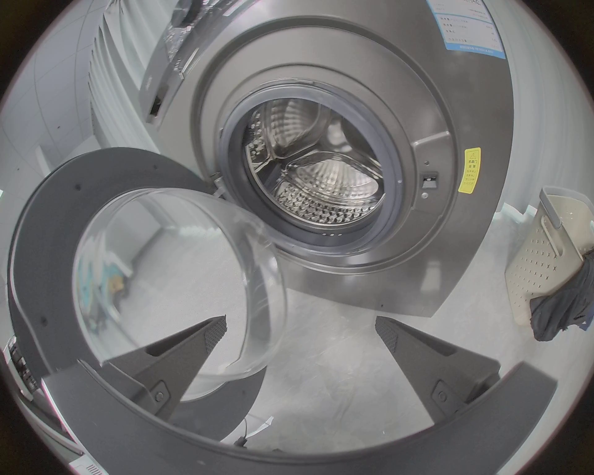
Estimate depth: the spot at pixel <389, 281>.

321 millimetres

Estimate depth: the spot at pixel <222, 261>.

1085 millimetres

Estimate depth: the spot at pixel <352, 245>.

291 millimetres

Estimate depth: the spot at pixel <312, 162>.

522 millimetres

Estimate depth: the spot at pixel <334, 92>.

130 millimetres

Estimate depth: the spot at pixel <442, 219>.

170 millimetres

